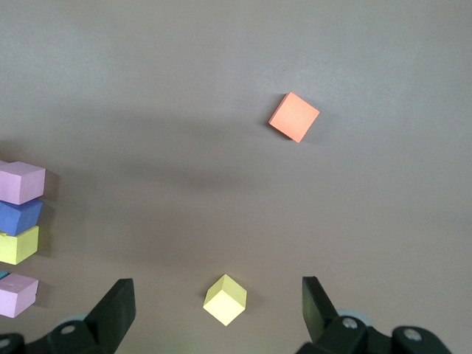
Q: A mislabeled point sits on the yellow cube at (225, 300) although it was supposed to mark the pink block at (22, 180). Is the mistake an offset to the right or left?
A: Right
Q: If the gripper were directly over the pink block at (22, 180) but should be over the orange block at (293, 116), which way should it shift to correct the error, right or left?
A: Right
